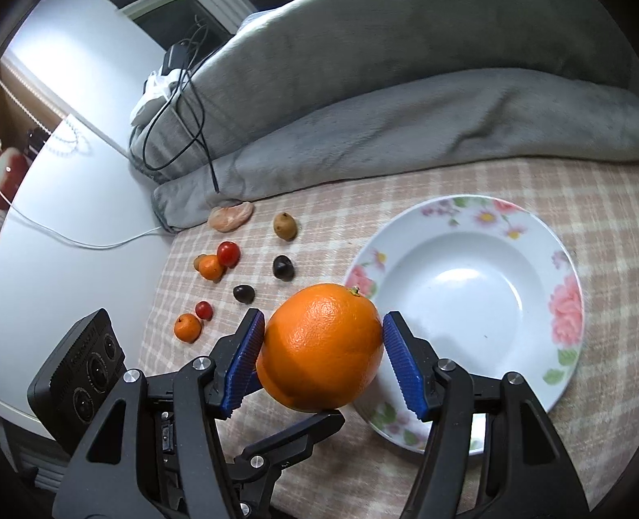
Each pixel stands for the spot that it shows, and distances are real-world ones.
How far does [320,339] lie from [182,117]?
0.365 metres

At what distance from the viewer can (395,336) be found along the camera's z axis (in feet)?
0.335

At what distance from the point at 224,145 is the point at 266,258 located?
7.83 inches

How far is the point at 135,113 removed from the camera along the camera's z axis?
12.33 inches

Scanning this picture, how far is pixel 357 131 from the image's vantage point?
0.233 meters

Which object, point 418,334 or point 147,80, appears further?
point 147,80

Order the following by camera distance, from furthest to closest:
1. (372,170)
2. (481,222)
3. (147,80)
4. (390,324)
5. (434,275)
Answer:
(147,80)
(372,170)
(434,275)
(481,222)
(390,324)

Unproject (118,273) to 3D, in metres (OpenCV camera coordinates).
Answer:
(-0.416, 0.034, 0.393)

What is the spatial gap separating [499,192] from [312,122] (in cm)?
20.8

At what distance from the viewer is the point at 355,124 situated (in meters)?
0.230

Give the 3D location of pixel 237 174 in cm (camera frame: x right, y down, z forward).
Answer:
(-11.7, -12.1, 33.1)

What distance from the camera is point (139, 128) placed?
1.191 ft

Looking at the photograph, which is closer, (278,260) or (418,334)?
(418,334)

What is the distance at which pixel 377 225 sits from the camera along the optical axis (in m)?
0.234

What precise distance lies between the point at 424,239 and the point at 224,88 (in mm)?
282

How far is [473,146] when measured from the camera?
7.39 inches

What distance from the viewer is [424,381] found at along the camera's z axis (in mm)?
70

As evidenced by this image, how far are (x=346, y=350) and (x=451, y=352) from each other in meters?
0.091

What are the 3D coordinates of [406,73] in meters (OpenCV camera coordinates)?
(0.086, -0.182, 0.185)

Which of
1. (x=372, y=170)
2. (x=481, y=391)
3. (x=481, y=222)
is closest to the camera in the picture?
(x=481, y=391)

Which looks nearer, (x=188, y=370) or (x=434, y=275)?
(x=188, y=370)

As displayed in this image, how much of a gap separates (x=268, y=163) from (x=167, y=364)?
343mm

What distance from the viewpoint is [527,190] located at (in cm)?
16.1
